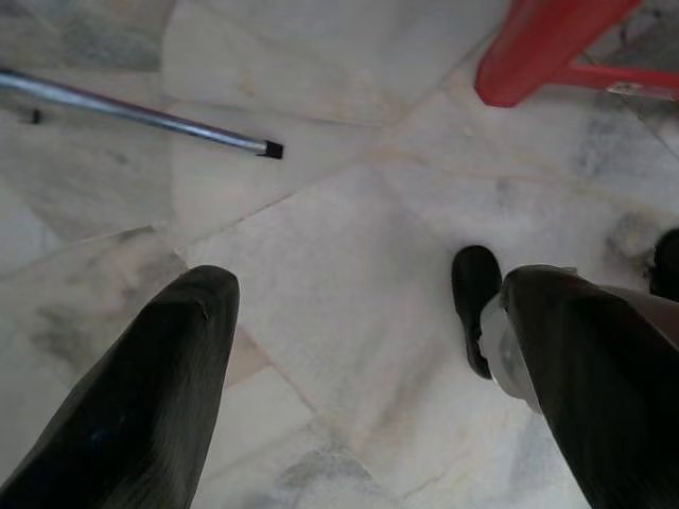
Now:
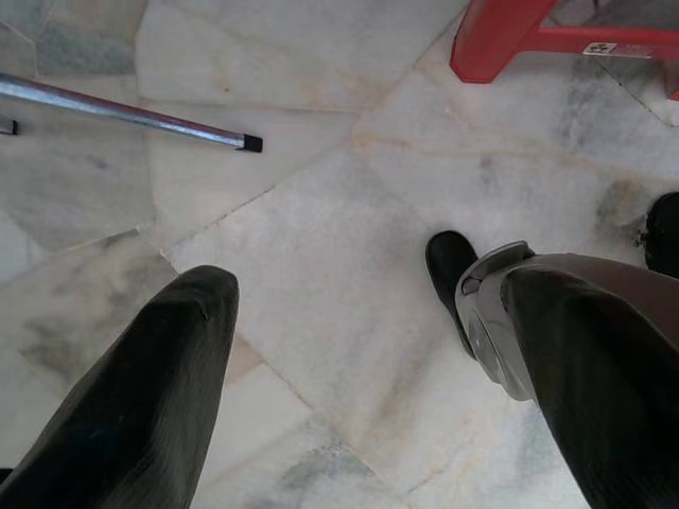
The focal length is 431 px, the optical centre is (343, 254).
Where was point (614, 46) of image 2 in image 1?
[640, 87]
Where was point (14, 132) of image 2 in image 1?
[35, 120]
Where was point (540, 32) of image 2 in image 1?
[569, 68]
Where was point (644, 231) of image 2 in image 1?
[652, 264]
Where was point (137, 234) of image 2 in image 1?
[152, 231]
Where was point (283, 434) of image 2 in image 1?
[286, 434]
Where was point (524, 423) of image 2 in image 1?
[520, 439]
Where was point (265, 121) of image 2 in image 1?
[288, 128]
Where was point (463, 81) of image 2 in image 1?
[486, 103]
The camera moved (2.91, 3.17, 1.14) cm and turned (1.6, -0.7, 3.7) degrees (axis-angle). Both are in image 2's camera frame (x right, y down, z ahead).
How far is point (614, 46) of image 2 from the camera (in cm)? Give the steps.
In image 1: (640, 87)
Lens distortion: small
With the camera's turn undone = (640, 87) rotated by (-1.6, 0.7, -3.7) degrees = (633, 81)
Shift in y = 81 − 46 = 35 px
Pixels from centre = 81 − 254 = -173 px
Depth = (focal length × move down − pixels from centre × move ahead) ÷ shift = (431 × 3.17 − (-173) × 1.14) ÷ 35 = (1366.27 − (-197.22)) ÷ 35 = 1563.49 ÷ 35 = 44.7 cm
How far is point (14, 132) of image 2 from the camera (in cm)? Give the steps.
In image 1: (35, 120)
Lens distortion: small
With the camera's turn undone = (35, 120) rotated by (-1.6, 0.7, -3.7) degrees = (38, 154)
Shift in x = 38 − 14 = 24 px
Pixels from centre = 38 − 343 = -305 px
Depth = (focal length × move right − pixels from centre × move ahead) ÷ shift = (431 × 2.91 − (-305) × 1.14) ÷ 24 = (1254.21 − (-347.7)) ÷ 24 = 1601.91 ÷ 24 = 66.7 cm
